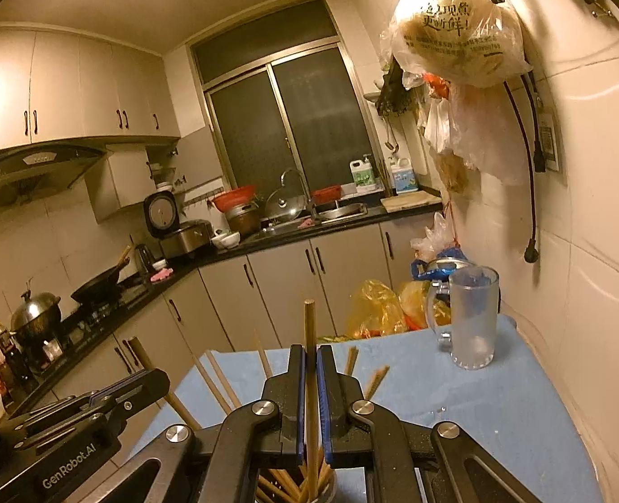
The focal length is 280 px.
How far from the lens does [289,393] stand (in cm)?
8.5

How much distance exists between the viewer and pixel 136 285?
1.427m

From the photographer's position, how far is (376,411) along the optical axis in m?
0.072

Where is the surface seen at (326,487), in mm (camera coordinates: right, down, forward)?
(16, 199, 170)

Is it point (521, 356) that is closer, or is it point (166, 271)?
point (521, 356)

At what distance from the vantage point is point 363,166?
180.9cm

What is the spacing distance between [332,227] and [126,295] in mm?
1172

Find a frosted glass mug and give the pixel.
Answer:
[473, 317]

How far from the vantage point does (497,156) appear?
17.57 inches

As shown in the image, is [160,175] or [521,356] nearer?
[521,356]

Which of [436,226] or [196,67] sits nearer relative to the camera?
[436,226]

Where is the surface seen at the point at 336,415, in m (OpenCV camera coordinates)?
(0.008, 0.048, 0.071)

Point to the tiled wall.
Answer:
(603, 285)

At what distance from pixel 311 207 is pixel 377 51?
1.227 m

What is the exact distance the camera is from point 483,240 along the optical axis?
0.819 meters

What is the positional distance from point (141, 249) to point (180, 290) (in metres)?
0.547

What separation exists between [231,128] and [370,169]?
1093 mm

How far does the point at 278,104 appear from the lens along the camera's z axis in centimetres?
183.6

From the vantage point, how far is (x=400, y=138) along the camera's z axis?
1.622m
